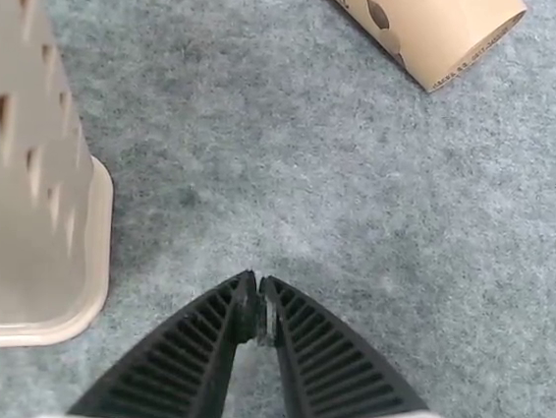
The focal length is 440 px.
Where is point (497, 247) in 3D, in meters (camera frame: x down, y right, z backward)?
(0.017, 0.099, -0.201)

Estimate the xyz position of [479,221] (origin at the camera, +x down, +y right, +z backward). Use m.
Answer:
(0.006, 0.092, -0.204)

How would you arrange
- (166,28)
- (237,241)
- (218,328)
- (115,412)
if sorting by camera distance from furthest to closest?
(166,28) > (237,241) > (218,328) > (115,412)

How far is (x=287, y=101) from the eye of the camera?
0.209 m

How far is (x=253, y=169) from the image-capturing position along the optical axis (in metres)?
0.192

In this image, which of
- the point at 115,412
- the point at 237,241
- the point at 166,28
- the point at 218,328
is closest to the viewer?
the point at 115,412

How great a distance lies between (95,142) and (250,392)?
0.116 metres

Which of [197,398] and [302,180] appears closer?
[197,398]

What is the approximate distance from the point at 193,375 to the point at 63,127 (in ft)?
0.233

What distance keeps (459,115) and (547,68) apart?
0.075 m

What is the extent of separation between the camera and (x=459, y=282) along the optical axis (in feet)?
0.625

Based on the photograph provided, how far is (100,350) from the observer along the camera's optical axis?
6.10 inches

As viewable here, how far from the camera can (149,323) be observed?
161 millimetres

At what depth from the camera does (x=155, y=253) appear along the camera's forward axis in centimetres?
17.1

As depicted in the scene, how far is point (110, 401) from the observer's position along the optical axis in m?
0.083

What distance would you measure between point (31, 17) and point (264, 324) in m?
0.090

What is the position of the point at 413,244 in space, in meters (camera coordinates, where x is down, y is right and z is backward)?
(0.015, 0.059, -0.193)

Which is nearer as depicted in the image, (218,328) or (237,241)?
(218,328)

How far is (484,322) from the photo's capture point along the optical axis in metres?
0.186

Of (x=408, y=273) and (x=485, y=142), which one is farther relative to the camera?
(x=485, y=142)

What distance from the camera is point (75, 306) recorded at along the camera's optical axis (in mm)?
151

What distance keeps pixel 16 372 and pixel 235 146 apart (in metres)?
0.116

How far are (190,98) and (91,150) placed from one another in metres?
0.048
